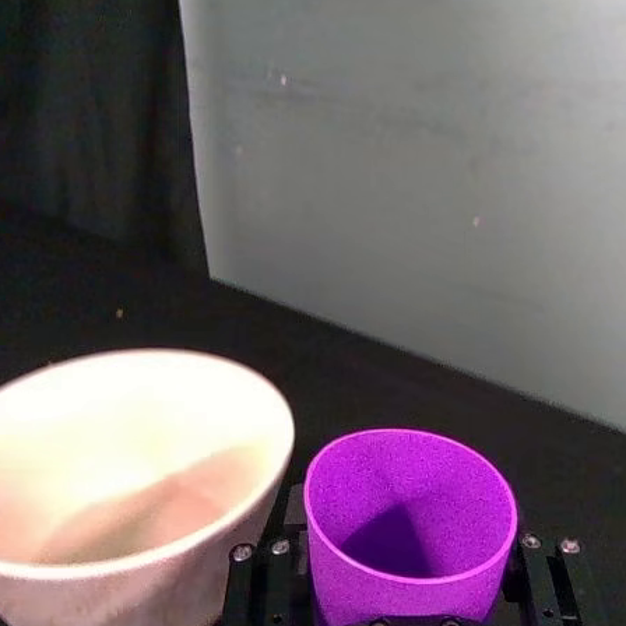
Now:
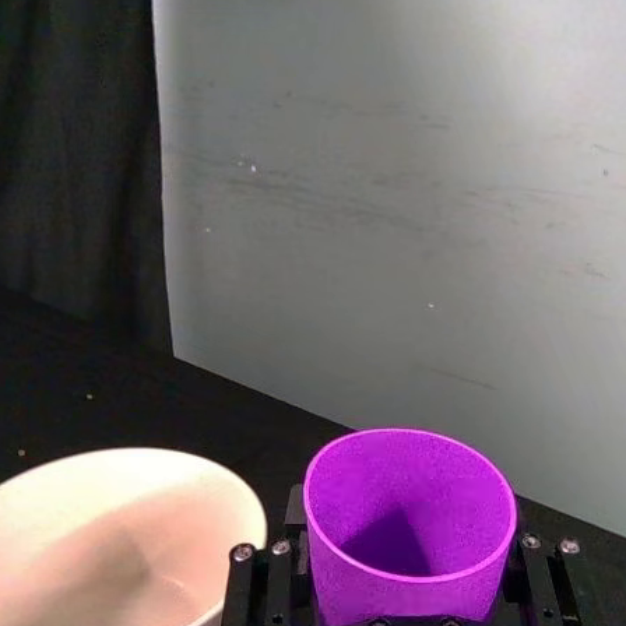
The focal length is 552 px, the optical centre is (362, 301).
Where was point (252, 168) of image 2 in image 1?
[281, 80]
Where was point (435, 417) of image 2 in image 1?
[480, 339]
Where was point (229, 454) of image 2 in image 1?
[264, 363]
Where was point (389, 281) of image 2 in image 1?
[430, 196]
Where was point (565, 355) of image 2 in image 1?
[623, 270]
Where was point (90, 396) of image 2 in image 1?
[119, 312]
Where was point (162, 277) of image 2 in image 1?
[195, 200]
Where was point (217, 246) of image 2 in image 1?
[249, 167]
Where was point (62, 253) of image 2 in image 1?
[93, 178]
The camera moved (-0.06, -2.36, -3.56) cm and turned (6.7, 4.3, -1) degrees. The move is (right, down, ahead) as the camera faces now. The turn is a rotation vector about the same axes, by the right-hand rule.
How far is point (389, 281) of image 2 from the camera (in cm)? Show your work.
Same point in image 1: (430, 196)
Lens distortion: small
With the camera's turn undone = (430, 196) rotated by (-6.7, -4.3, 1) degrees = (389, 263)
Disparity in y = 263 - 281 = -18 px
Pixels from centre = 263 - 301 = -38 px
Depth = (focal length * move down - pixels from centre * move ahead) / disparity = (552 * (-2.36) - (-38) * (-3.56)) / (-18) = (-1302.72 - 135.28) / (-18) = -1438 / (-18) = 79.9 cm
